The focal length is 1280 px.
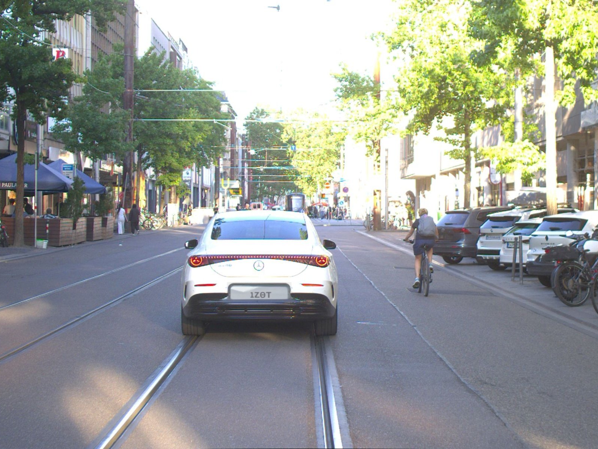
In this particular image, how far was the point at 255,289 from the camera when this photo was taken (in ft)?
45.1

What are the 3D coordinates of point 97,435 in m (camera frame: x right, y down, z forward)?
(-1.35, 1.41, 8.62)

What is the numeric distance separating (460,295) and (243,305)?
1000cm

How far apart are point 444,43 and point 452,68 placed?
0.81 metres

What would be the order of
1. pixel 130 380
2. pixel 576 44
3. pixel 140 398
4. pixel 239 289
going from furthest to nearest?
pixel 576 44, pixel 239 289, pixel 130 380, pixel 140 398

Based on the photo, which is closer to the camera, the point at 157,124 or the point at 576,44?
the point at 576,44

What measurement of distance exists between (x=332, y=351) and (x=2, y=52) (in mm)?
31067

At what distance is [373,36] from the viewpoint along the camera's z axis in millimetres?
44656

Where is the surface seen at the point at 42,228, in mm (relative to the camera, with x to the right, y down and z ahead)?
(-9046, 144, 45245)

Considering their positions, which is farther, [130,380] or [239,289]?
[239,289]

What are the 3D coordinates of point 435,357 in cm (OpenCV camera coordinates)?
(142, 137, 1329)

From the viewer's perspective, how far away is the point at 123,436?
337 inches

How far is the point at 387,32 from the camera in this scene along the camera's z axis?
44.2 meters

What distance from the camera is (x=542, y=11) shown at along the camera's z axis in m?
27.2

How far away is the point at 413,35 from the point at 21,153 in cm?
1575

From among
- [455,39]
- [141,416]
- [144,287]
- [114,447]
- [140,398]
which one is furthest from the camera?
[455,39]

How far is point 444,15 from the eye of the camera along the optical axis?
41.5 m

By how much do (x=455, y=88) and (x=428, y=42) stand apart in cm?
257

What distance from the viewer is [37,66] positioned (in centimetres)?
4245

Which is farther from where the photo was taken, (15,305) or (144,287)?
(144,287)

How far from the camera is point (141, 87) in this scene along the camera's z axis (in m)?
67.2

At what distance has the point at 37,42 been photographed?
146 feet

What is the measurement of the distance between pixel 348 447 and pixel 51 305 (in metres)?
11.9
